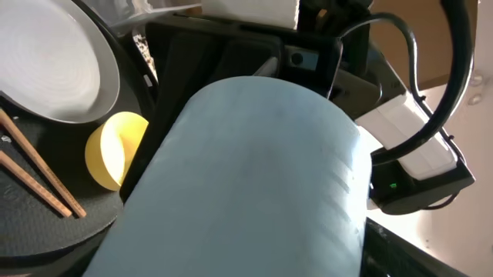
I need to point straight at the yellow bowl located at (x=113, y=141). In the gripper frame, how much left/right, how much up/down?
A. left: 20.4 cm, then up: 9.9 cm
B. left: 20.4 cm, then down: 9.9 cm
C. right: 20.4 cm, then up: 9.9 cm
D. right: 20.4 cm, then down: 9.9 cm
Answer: B
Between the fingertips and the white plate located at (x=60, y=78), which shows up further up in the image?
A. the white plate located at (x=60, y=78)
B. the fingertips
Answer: A
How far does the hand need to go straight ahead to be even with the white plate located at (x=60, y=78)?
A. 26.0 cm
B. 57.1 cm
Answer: A
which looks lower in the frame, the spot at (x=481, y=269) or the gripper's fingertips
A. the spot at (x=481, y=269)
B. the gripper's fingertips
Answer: A
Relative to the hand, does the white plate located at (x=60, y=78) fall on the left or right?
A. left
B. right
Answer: A
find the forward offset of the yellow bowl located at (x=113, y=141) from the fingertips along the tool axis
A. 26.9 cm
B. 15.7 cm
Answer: A
